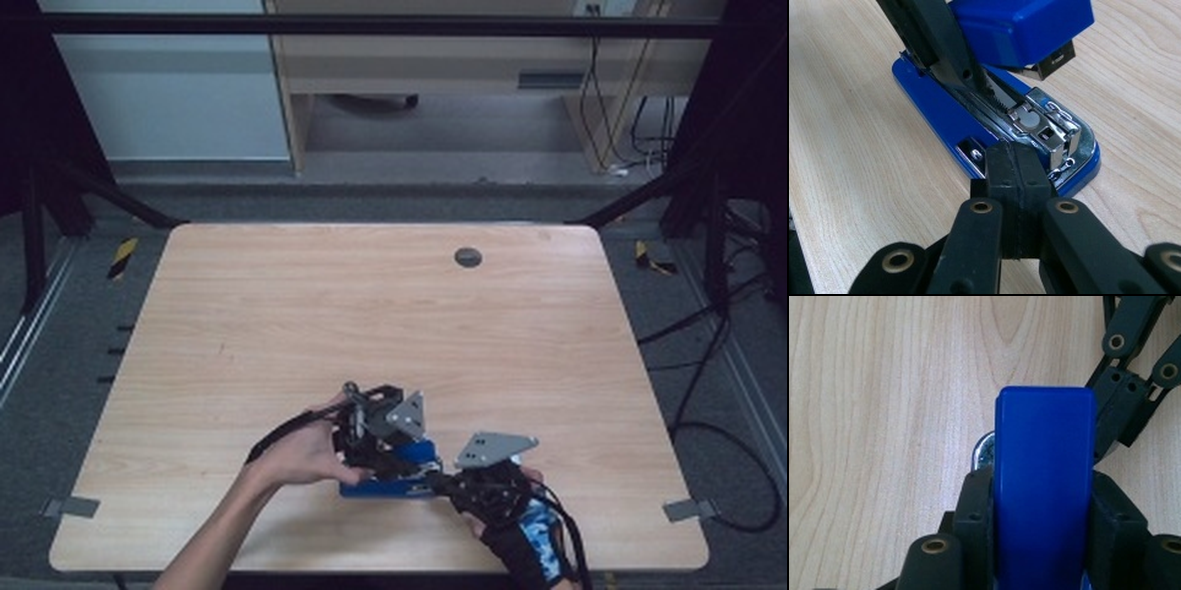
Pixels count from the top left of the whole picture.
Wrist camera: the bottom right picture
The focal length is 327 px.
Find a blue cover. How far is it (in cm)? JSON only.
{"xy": [1043, 446], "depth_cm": 7.4}
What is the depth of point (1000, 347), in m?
0.177
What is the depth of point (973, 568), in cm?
6.7
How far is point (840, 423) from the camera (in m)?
0.171
